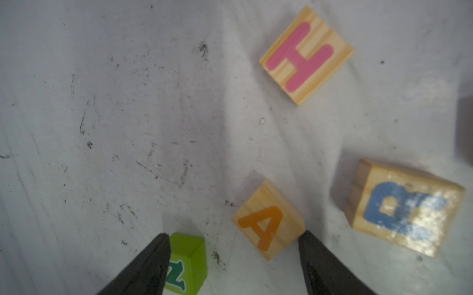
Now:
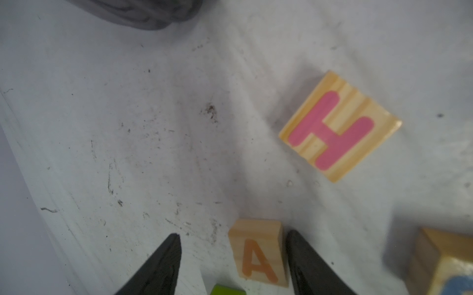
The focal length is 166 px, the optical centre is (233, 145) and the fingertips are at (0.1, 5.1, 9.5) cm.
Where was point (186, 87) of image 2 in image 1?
[184, 25]
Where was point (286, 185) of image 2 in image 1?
[259, 123]
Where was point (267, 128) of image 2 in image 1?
[250, 68]
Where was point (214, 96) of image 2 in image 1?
[208, 36]
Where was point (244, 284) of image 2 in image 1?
[204, 228]
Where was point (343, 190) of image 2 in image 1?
[305, 126]
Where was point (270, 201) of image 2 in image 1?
[242, 139]
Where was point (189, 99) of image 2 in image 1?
[185, 37]
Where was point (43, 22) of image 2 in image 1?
out of view
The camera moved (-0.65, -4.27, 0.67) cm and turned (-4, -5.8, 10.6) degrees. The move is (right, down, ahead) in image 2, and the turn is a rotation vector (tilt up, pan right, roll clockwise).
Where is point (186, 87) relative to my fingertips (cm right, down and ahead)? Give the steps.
Same point in image 1: (184, 25)
Lens distortion: small
Without the rotation = (184, 25) rotated by (4, 5.8, -10.6) degrees = (177, 21)
Parallax in y = 21 - 87 = -66 px
Pixels from centre = 21 - 145 = -124 px
Depth = (focal length · move down - pixels from centre · move ahead) / parallax = (166 · (-4.27) - (-124) · 0.67) / (-66) = (-708.82 - (-83.08)) / (-66) = -625.74 / (-66) = 9.5 cm
Right of the camera ≈ -2.7 cm
Down from the camera ≈ -3.1 cm
From the fingertips = (right, down, depth) - fingertips = (-2.7, -3.1, 9.5) - (0.1, 5.1, 9.5) = (-2.8, -8.2, 0.0) cm
Between the fingers? no
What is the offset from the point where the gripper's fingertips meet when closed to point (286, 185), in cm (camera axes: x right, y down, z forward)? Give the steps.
Same point in image 1: (259, 123)
Lens distortion: small
Without the rotation = (259, 123) rotated by (4, 5.8, -10.6) degrees = (271, 104)
Parallax in y = 104 - 185 = -81 px
Pixels from centre = 104 - 145 = -41 px
Depth = (focal length · move down - pixels from centre · move ahead) / parallax = (166 · (-4.27) - (-41) · 0.67) / (-81) = (-708.82 - (-27.47)) / (-81) = -681.35 / (-81) = 8.4 cm
Right of the camera = (x - centre x) · depth / focal length = (286 - 233) · 8.4 / 166 = 2.7 cm
Down from the camera = (y - centre y) · depth / focal length = (185 - 145) · 8.4 / 166 = 2.0 cm
From the fingertips = (right, down, depth) - fingertips = (2.7, 2.0, 8.4) - (0.1, 5.1, 9.5) = (2.6, -3.1, -1.1) cm
Between the fingers? no
